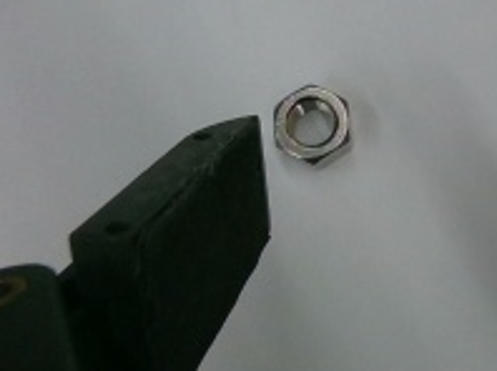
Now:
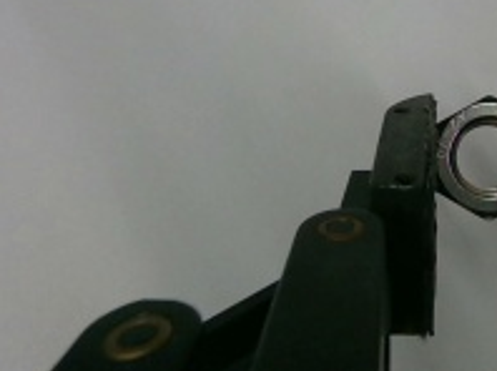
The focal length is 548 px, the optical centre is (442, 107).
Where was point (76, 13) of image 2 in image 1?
[70, 91]
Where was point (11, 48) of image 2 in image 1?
[6, 122]
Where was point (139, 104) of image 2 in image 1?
[126, 171]
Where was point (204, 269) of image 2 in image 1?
hidden
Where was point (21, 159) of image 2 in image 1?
[11, 223]
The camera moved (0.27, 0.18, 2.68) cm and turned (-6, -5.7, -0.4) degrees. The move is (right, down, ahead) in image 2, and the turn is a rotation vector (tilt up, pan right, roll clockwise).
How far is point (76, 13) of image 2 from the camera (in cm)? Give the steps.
Same point in image 1: (70, 91)
Lens distortion: small
With the camera's turn undone = (70, 91) rotated by (6, 5.7, 0.4) degrees = (142, 34)
Parallax in x = 142 - 76 = 66 px
Pixels from centre = 142 - 442 = -300 px
Depth = (focal length × move right - pixels from centre × move ahead) / parallax = (548 × 0.27 - (-300) × 2.68) / 66 = (147.96 - (-804)) / 66 = 951.96 / 66 = 14.4 cm
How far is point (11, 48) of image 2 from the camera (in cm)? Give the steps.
Same point in image 1: (6, 122)
Lens distortion: too large to triangulate
Estimated depth ≈ 14.2 cm
